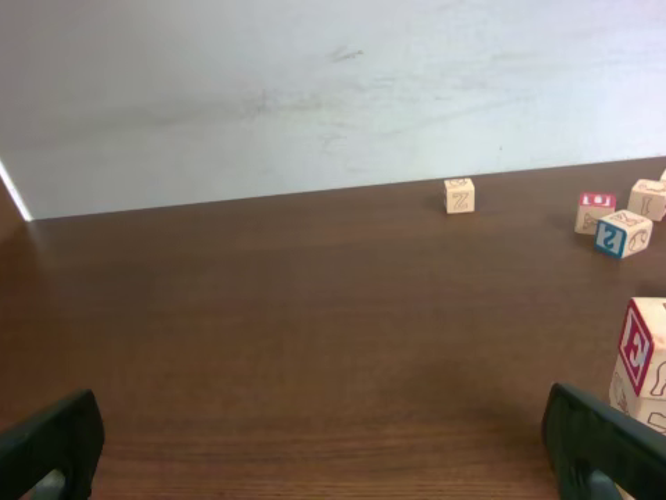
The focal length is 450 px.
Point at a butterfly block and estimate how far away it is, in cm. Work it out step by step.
Position in the image: (594, 202)
Endpoints: (592, 233), (598, 193)
Span in pixels = √((598 - 592)² + (233 - 193)²) = 40 px
Real span ≈ 3.9 cm
Depth = focal length · real span / span in pixels = 450 · 3.9 / 40 = 43.9 cm
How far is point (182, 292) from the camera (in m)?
0.46
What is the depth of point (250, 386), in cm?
33.3
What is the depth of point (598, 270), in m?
0.39
